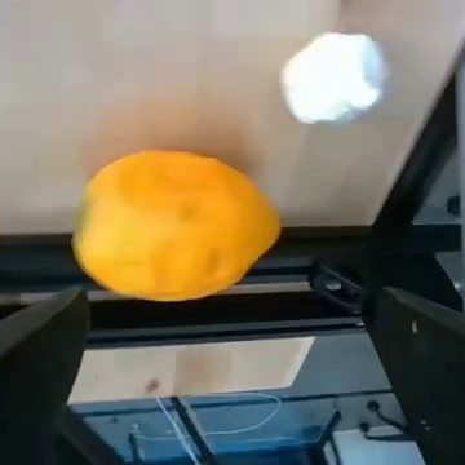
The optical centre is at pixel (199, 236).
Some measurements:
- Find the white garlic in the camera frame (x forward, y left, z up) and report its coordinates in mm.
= (135, -44, 51)
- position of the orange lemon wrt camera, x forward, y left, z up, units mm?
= (139, 8, -2)
